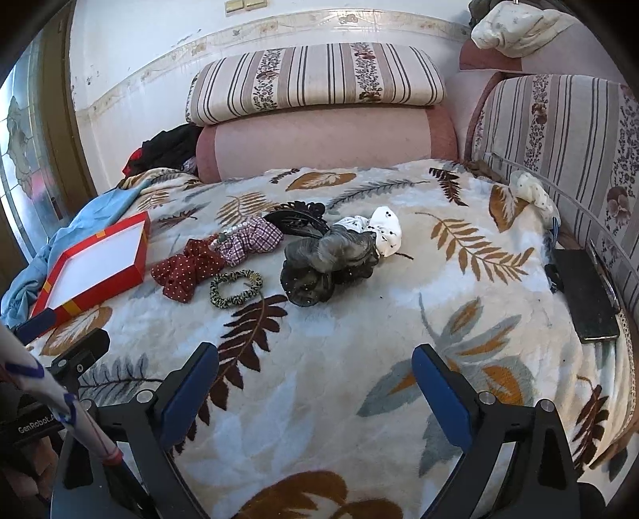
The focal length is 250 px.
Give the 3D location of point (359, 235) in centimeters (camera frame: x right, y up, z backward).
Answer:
(3.6, 3.3, -19.8)

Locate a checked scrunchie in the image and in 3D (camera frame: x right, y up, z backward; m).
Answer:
(252, 240), at (-0.079, 0.044, -0.296)

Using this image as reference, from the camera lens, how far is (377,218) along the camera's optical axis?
27.7 centimetres

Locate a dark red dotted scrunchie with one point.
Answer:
[186, 272]

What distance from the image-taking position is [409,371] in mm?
165

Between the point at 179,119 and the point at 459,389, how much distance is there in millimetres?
1187

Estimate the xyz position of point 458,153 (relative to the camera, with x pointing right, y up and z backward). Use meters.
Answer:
(0.429, 0.367, -0.579)

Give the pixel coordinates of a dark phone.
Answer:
(587,304)

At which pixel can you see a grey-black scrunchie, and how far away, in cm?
(328, 260), 19.4 cm

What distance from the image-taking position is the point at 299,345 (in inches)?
7.71

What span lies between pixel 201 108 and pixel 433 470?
0.836m

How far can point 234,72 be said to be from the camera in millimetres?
515

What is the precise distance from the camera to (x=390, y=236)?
0.855 ft

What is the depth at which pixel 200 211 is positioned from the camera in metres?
0.450

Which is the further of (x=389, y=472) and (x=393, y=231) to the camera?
(x=393, y=231)

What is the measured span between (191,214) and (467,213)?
52.1 centimetres

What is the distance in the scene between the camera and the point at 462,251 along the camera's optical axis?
0.271m

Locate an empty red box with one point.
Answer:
(132,264)

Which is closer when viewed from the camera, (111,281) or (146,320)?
(146,320)

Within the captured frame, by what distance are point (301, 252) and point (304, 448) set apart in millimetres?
147

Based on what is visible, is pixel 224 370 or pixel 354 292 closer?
pixel 224 370

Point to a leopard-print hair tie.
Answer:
(236, 290)

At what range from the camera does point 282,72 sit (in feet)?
1.638
